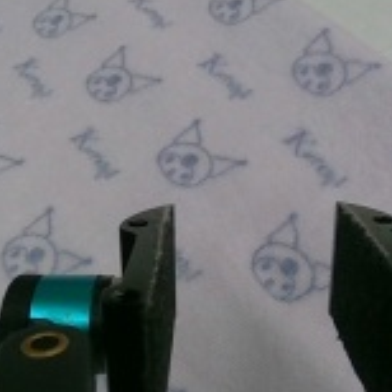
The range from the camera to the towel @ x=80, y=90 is 23.8 centimeters.
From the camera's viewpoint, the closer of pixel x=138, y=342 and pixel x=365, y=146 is pixel x=138, y=342.
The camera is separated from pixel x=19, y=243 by 19.4 centimeters.
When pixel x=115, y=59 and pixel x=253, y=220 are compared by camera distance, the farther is pixel x=115, y=59.
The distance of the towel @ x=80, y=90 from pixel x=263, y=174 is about 9.1 centimeters.
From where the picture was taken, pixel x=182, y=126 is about 21.9 centimeters away.
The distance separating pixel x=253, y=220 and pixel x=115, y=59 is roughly 10.5 centimeters.
